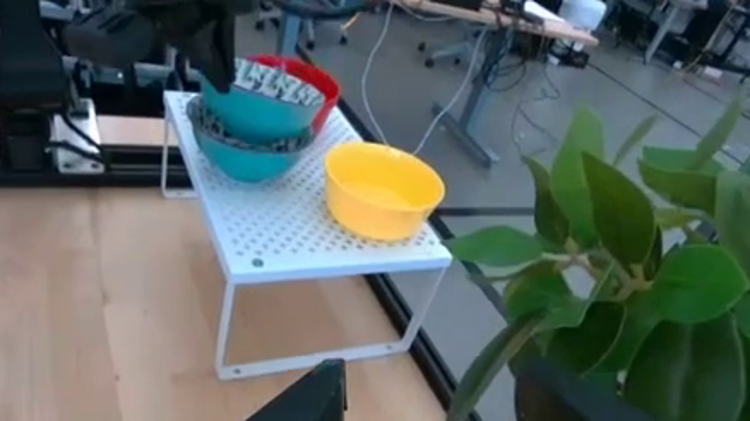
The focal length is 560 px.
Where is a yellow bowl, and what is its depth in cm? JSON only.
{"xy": [382, 189], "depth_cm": 57.1}
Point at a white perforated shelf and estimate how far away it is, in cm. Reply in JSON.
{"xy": [319, 230], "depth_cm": 51.5}
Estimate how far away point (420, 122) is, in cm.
334.5
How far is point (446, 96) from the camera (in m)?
3.772
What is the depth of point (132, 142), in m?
0.761
